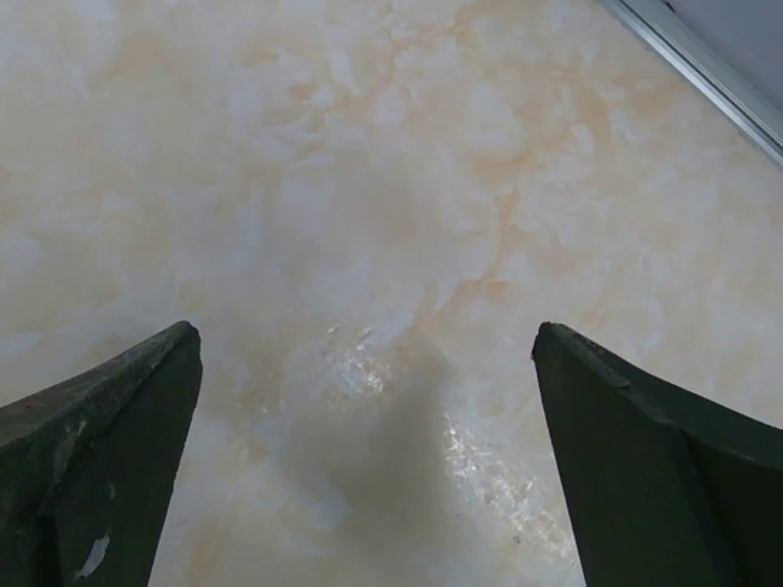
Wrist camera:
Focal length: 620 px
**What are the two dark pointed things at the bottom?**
Gripper fingers

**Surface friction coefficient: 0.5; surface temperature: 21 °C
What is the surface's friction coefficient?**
The surface's friction coefficient is 0.5.

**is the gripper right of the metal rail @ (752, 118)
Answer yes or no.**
No

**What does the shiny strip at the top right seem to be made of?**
Metal

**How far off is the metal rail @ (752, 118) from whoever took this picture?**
24.6 cm

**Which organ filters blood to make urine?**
The kidney

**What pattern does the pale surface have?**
Marbled

